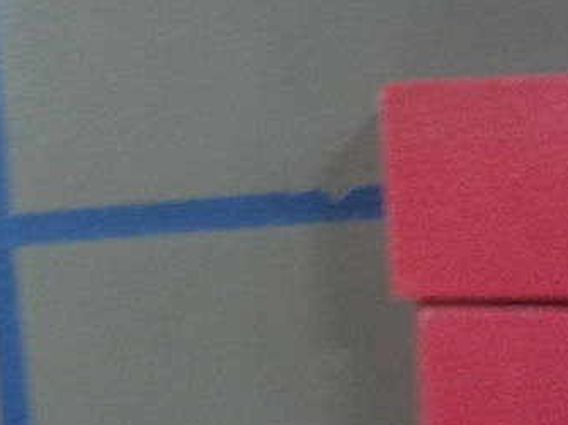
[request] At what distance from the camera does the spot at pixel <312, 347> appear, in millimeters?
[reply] 223 mm from the camera.
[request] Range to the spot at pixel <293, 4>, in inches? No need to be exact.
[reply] I'd estimate 9 in.
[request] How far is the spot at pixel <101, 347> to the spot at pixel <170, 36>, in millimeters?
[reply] Somewhere around 91 mm.
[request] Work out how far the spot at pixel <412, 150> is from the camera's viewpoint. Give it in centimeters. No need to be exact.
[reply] That's 18 cm.
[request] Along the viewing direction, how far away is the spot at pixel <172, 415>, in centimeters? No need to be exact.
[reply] 23 cm, roughly.
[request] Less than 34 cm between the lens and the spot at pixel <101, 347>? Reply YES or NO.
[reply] YES
